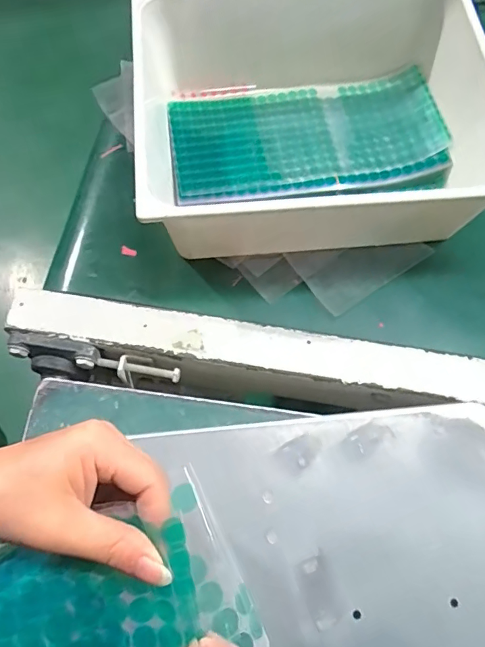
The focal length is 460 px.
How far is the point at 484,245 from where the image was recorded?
1.680ft

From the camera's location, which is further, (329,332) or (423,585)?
(329,332)

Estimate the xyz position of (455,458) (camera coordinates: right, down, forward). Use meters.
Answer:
(0.143, 0.091, 0.309)

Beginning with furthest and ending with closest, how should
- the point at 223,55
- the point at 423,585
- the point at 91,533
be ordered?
the point at 223,55 > the point at 423,585 > the point at 91,533

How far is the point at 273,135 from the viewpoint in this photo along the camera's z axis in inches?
21.46

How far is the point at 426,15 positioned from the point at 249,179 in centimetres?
28.6

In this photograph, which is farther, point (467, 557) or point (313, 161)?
point (313, 161)

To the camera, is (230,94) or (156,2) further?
(230,94)

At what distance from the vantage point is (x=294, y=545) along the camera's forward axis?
0.289 metres

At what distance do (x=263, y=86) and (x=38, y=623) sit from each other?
573 millimetres

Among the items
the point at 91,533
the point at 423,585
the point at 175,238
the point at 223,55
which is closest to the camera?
the point at 91,533

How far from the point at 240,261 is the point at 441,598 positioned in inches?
13.58

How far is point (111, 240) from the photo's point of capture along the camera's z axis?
0.507 meters

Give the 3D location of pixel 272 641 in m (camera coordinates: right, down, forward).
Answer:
(0.018, 0.187, 0.271)

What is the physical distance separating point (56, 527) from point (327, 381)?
30.2 centimetres

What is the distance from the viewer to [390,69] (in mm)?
594

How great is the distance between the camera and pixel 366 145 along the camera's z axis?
544 millimetres

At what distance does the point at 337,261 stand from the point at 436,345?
0.136 meters

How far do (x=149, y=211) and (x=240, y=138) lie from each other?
0.213 m

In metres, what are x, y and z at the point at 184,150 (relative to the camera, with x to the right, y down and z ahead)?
(-0.068, -0.200, 0.536)

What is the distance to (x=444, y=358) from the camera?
0.465 m

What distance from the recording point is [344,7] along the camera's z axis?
51.8cm

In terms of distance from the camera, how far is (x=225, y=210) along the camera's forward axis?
0.389m
